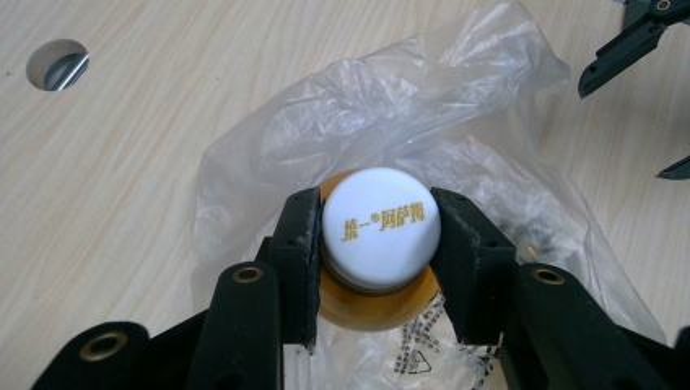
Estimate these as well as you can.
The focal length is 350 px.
Input: In this image, is the bottle cap narrower than 50 mm?
[A] No
[B] Yes
Output: B
Input: Distance from camera: which is greater, the bottle cap or the plastic bag?
[A] the bottle cap
[B] the plastic bag
Output: B
